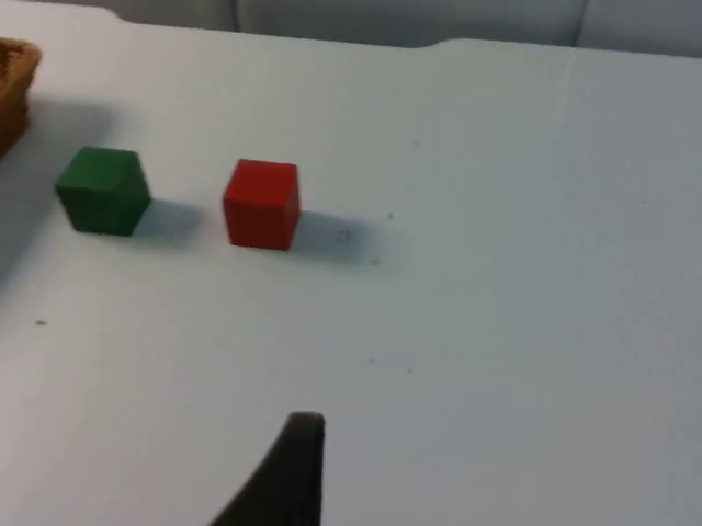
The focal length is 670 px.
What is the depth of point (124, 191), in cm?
53.2
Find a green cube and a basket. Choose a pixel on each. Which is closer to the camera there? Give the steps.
Green cube: at (104, 192), depth ≈ 51.7 cm
Basket: at (17, 82), depth ≈ 59.8 cm
Compare the depths: 51.7 < 59.8
Answer: green cube
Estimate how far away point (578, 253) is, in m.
0.534
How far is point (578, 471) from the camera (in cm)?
41.3
